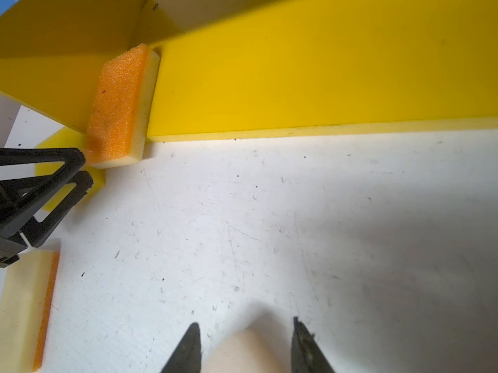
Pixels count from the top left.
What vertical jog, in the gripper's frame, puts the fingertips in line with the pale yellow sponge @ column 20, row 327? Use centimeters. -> down: 13 cm
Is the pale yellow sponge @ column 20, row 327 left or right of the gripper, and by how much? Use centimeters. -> left: 23 cm
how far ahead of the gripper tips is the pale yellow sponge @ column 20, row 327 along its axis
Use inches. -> ~4 in
